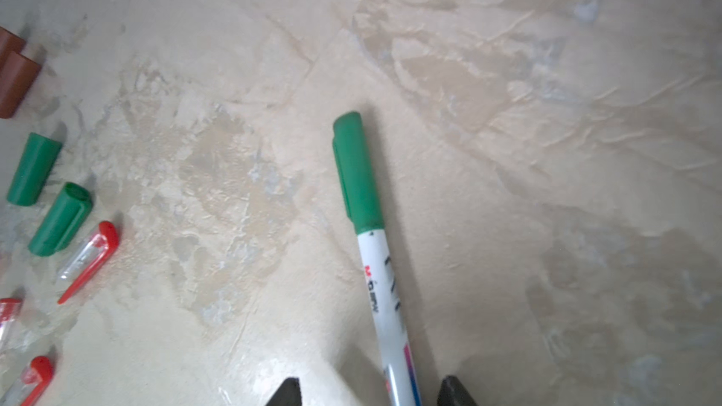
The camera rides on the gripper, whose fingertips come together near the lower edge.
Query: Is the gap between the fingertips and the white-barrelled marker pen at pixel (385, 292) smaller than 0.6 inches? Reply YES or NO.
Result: NO
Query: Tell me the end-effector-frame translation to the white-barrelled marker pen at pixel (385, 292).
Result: right 0.3 inches; up 1.0 inches; forward 0.8 inches
